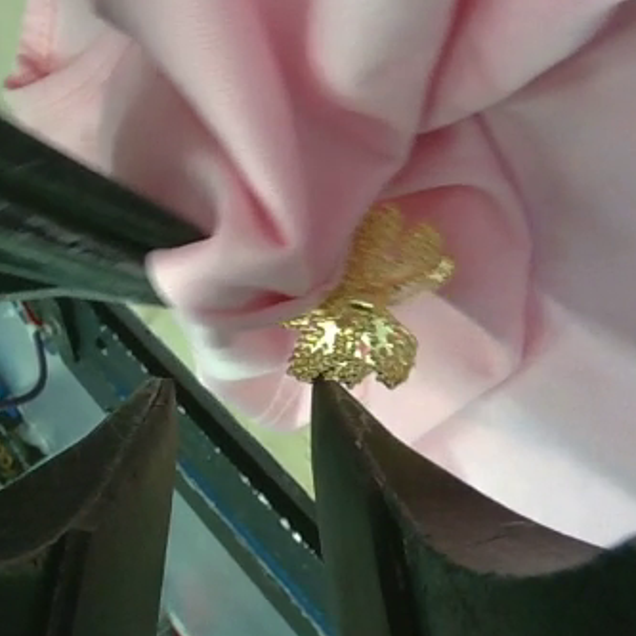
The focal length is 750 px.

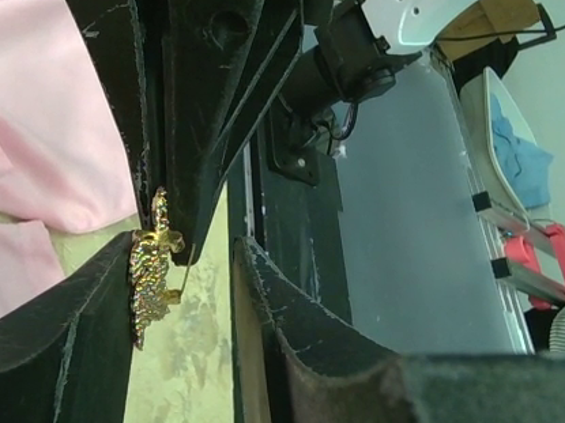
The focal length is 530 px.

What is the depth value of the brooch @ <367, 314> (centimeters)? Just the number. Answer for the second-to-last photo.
14.7
